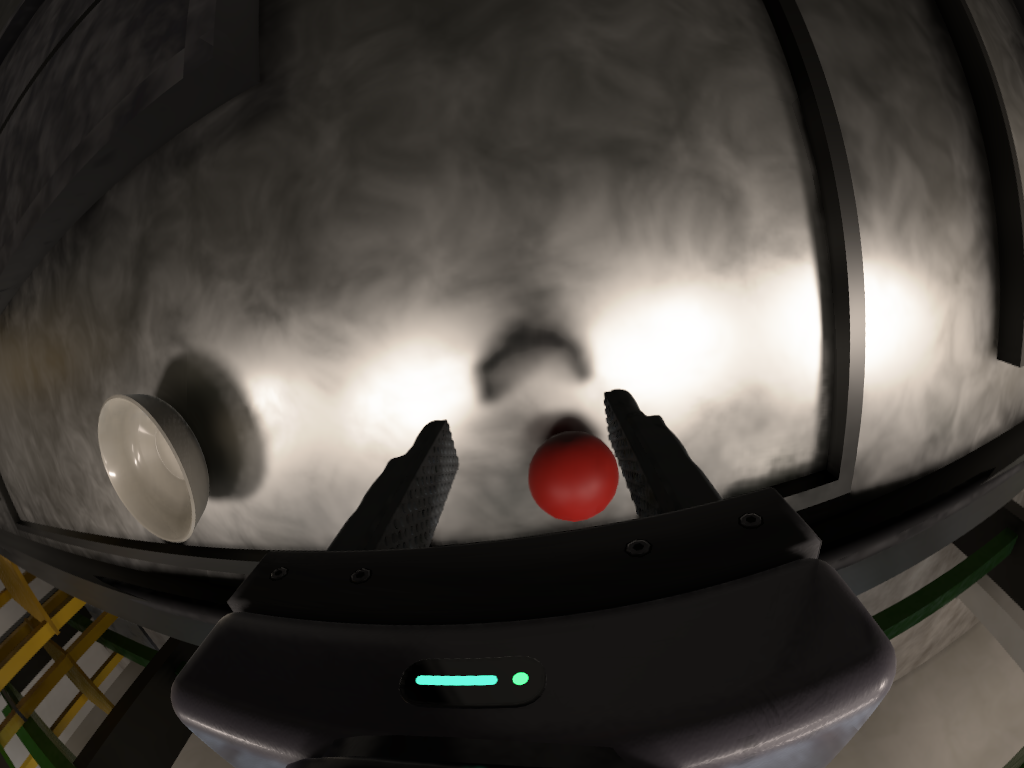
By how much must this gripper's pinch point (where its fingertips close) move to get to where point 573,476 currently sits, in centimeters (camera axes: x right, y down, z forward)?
(2.2, 2.4, 1.2)

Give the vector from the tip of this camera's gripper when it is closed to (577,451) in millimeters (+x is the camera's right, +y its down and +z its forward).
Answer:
(25, 13, 18)

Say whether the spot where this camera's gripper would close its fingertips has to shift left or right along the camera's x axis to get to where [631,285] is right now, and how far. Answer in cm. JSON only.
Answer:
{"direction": "right", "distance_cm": 5.7}

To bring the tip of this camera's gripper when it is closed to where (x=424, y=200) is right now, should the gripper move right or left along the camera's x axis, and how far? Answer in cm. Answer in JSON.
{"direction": "left", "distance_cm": 5.5}

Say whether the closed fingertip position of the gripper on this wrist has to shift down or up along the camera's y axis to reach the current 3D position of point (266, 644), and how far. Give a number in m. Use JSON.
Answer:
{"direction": "down", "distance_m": 0.022}

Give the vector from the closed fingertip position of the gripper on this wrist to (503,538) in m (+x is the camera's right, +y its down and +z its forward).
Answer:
(-0.013, 0.082, 0.078)

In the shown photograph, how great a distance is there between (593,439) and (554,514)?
1.74 inches

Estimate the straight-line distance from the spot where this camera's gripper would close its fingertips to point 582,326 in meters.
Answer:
0.071

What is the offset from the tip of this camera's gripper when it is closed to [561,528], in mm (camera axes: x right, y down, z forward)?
(25, 74, 73)

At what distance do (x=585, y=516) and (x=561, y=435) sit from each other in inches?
1.75

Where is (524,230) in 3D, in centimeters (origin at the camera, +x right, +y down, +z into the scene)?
(0.7, -8.1, 20.9)

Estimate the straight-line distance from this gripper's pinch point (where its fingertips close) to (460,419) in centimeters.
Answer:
6.7

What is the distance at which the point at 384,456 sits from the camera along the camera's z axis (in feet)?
0.822

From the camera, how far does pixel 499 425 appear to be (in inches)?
9.44

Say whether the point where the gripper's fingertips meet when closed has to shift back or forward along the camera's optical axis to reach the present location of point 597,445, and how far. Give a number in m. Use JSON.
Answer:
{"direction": "forward", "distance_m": 0.023}

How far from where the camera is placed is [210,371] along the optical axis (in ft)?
0.796

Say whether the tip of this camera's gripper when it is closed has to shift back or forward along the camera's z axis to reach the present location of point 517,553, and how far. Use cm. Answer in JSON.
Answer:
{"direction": "back", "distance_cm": 11.6}

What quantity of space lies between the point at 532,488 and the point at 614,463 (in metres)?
0.045

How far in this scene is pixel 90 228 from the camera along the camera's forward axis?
0.704 feet

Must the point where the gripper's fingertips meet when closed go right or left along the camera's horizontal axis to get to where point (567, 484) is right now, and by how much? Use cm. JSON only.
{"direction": "right", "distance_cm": 1.9}
